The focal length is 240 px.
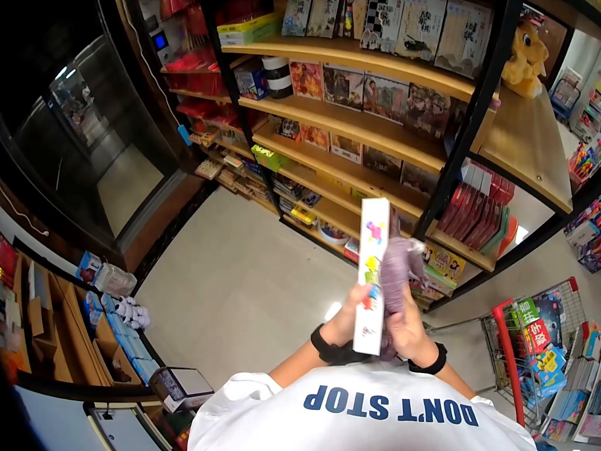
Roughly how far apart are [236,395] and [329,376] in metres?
0.158

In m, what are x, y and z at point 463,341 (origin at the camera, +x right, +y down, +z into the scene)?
(0.953, 0.706, 1.067)

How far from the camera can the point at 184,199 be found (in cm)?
201.4

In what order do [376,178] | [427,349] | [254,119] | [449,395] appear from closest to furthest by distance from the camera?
[449,395] < [427,349] < [376,178] < [254,119]

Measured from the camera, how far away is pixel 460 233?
0.589 m

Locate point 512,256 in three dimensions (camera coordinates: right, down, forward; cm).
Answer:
(56.1, 7.9, 44.8)

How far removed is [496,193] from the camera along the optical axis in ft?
1.924

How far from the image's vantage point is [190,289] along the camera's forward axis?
1497mm

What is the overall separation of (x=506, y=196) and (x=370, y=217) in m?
0.643

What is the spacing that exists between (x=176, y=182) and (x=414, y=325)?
2.427m

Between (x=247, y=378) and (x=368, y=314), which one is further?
(x=247, y=378)

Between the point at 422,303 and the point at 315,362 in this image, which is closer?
the point at 315,362

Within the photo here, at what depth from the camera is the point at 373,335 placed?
26.6cm

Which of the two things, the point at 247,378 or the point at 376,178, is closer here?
the point at 247,378

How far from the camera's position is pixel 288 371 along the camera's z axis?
0.337 m

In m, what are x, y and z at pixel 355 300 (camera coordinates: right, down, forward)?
(0.067, 0.093, 0.281)

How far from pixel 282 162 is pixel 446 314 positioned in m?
1.337

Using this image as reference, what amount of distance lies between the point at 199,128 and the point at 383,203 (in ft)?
5.277

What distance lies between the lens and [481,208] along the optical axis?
0.501 m

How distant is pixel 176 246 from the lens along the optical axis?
1721 millimetres

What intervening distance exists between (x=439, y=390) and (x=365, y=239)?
0.226 metres

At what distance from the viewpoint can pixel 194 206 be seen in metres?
1.957

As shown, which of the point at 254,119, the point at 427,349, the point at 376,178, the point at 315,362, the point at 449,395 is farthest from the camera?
the point at 254,119
